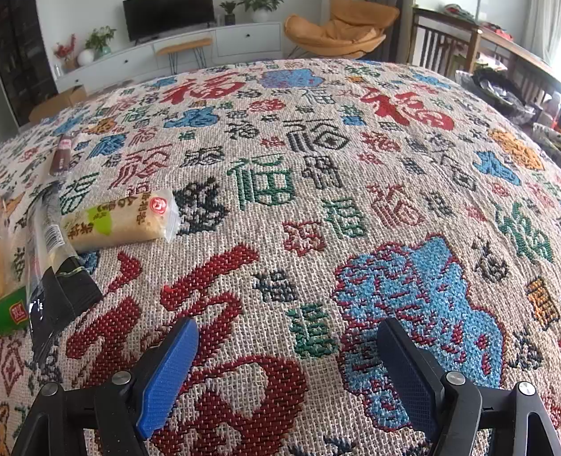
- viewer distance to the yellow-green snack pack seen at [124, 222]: 14 centimeters.
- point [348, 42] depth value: 134 centimeters.
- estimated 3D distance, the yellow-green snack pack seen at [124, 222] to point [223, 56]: 258 centimeters.
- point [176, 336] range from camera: 9 centimeters.
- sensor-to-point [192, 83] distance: 35 centimeters.
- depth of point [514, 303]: 11 centimeters.
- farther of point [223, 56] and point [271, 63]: Point [223, 56].
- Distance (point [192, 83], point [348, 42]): 143 centimeters.
